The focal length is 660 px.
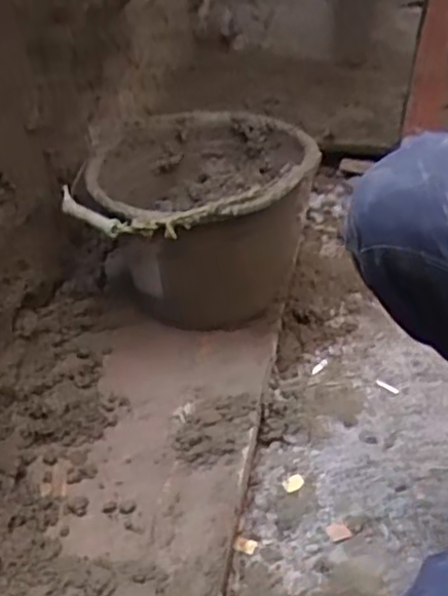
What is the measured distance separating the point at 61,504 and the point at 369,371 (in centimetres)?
42.0

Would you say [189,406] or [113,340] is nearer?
[189,406]

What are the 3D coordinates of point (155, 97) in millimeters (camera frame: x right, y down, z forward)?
(-133, -389, 1281)

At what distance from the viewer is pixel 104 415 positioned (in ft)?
2.395

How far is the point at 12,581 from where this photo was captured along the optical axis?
1.828 feet

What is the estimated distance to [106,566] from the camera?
58.4 cm

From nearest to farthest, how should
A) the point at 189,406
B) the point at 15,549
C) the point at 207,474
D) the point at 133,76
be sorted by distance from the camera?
the point at 15,549 < the point at 207,474 < the point at 189,406 < the point at 133,76

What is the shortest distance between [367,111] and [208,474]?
1.048 m

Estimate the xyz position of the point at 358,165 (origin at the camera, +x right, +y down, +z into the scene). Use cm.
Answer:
(27.2, -26.9, 135.1)

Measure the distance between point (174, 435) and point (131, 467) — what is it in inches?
2.33

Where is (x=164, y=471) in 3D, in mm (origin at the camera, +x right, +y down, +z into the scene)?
(-61, 178, 679)

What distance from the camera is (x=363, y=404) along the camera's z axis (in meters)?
0.801

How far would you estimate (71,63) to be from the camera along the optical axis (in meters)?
0.874

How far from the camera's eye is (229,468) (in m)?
0.675

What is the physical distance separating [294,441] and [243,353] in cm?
13.5

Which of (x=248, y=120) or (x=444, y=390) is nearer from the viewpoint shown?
(x=444, y=390)

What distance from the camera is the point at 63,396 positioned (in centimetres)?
74.0

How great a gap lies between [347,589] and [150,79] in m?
0.978

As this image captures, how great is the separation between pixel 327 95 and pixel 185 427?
981 millimetres

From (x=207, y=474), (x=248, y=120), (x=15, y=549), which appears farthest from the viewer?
(x=248, y=120)

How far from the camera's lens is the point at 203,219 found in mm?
700

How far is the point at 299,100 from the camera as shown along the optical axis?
1424mm

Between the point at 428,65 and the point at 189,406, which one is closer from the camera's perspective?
the point at 189,406
